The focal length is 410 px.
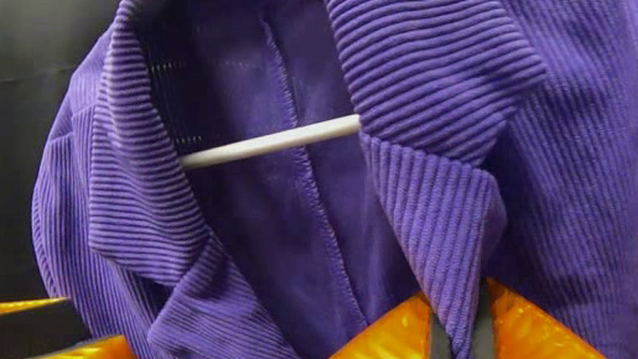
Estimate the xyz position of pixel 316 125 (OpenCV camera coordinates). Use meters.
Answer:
(-0.001, -0.025, 0.164)

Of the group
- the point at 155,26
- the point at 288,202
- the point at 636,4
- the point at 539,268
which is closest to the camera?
the point at 636,4

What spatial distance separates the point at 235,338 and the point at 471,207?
5.81 inches

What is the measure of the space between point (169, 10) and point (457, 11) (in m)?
0.137

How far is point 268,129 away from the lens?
190mm

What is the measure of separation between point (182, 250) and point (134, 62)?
0.310 ft

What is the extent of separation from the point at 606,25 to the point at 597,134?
47 mm

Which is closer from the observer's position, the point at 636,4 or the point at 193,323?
the point at 636,4

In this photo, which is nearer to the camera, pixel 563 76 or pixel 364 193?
pixel 563 76

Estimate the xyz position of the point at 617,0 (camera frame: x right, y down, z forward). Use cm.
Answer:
(10.2, -7.1, 9.6)

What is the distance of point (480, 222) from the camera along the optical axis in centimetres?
10.7

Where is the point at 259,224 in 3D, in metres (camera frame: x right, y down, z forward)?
(-0.032, 0.027, 0.208)

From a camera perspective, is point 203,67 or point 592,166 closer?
point 592,166

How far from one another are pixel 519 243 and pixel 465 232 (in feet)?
0.174

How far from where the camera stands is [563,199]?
0.416ft

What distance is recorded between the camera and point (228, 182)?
205 millimetres

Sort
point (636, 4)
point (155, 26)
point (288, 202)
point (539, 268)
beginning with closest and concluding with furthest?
1. point (636, 4)
2. point (539, 268)
3. point (155, 26)
4. point (288, 202)

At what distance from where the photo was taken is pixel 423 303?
12.4 centimetres

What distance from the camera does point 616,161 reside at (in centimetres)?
11.0

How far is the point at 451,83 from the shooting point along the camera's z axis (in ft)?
0.349

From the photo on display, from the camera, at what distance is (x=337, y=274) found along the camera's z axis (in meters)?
0.203

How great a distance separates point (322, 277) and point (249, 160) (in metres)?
0.078

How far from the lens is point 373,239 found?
0.183 meters
